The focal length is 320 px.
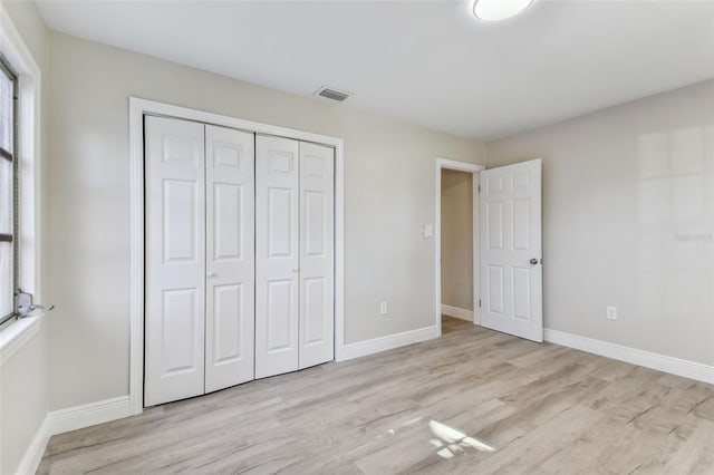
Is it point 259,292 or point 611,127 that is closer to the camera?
point 259,292

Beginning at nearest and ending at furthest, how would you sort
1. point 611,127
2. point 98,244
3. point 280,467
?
point 280,467, point 98,244, point 611,127

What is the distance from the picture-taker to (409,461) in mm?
1714

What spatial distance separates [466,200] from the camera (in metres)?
4.58

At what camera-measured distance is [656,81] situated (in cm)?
263

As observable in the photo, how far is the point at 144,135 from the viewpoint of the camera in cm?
220

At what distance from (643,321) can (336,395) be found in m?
2.90

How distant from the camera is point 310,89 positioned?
8.98 ft

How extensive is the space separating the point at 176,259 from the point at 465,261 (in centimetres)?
367

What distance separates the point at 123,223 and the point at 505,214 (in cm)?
384

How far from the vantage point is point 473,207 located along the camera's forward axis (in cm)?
437

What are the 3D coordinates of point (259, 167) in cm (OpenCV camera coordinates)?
(-81, -58, 265)

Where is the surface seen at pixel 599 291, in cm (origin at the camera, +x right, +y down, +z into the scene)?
(249, 56, 328)

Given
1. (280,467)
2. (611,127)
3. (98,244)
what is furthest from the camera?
(611,127)

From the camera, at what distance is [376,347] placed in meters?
3.30

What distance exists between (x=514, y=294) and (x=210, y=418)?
3374 mm

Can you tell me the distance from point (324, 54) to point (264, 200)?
3.92 ft

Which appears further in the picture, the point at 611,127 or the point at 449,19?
the point at 611,127

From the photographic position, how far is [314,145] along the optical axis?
295 centimetres

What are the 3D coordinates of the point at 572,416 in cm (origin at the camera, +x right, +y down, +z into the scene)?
(144, 119, 213)

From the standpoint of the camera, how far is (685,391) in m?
2.46

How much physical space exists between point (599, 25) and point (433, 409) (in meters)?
2.66

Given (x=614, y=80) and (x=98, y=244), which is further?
(x=614, y=80)
